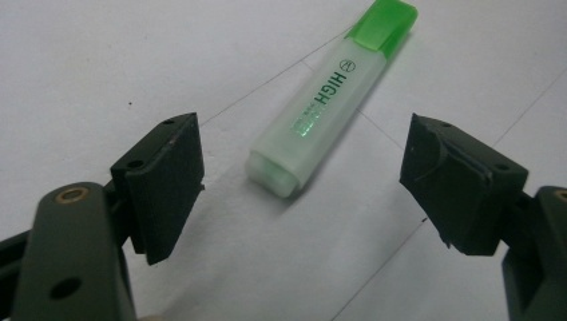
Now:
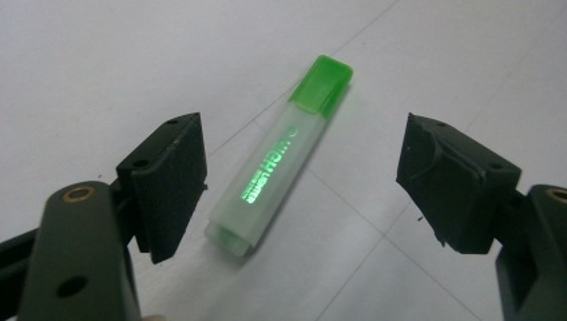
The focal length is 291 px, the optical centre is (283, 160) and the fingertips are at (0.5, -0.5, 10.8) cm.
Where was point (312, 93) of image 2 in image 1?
[371, 31]
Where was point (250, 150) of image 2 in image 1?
[299, 87]
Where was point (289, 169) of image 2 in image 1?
[345, 106]
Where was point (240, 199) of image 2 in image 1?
[290, 130]
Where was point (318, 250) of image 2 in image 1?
[374, 201]
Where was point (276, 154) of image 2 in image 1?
[331, 87]
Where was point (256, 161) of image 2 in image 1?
[309, 91]
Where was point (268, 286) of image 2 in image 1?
[314, 235]
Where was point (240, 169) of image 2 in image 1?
[289, 102]
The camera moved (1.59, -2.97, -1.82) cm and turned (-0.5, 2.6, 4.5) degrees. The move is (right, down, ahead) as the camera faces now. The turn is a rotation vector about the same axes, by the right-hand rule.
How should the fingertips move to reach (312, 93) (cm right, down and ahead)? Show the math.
Same point in image 1: (371, 31)
Lens distortion: small
With the camera's turn undone = (371, 31) rotated by (0.5, -2.6, -4.5) degrees = (347, 24)
Disparity in y = 24 − 93 = -69 px
Pixels from centre = 24 − 160 = -136 px
Depth = (focal length × move down − pixels from centre × move ahead) ÷ disparity = (291 × (-2.97) − (-136) × (-1.82)) ÷ (-69) = (-864.27 − 247.52) ÷ (-69) = -1111.79 ÷ (-69) = 16.1 cm
Right of the camera = (x − centre x) × depth ÷ focal length = (312 − 283) × 16.1 ÷ 291 = 1.6 cm
Down from the camera = (y − centre y) × depth ÷ focal length = (93 − 160) × 16.1 ÷ 291 = -3.7 cm
Offset = (right, down, depth) − fingertips = (1.6, -3.7, 16.1) − (0.5, -0.5, 10.8) = (1.1, -3.2, 5.3) cm
Would closing now pinch that exact spot? no
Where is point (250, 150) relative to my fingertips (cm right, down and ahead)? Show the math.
Same point in image 1: (299, 87)
Lens distortion: small
With the camera's turn undone = (299, 87) rotated by (0.5, -2.6, -4.5) degrees = (280, 84)
Disparity in y = 84 − 150 = -66 px
Pixels from centre = 84 − 160 = -76 px
Depth = (focal length × move down − pixels from centre × move ahead) ÷ disparity = (291 × (-2.97) − (-76) × (-1.82)) ÷ (-66) = (-864.27 − 138.32) ÷ (-66) = -1002.59 ÷ (-66) = 15.2 cm
Right of the camera = (x − centre x) × depth ÷ focal length = (250 − 283) × 15.2 ÷ 291 = -1.7 cm
Down from the camera = (y − centre y) × depth ÷ focal length = (150 − 160) × 15.2 ÷ 291 = -0.5 cm
Offset = (right, down, depth) − fingertips = (-1.7, -0.5, 15.2) − (0.5, -0.5, 10.8) = (-2.2, 0.0, 4.4) cm
Would closing now pinch that exact spot? no
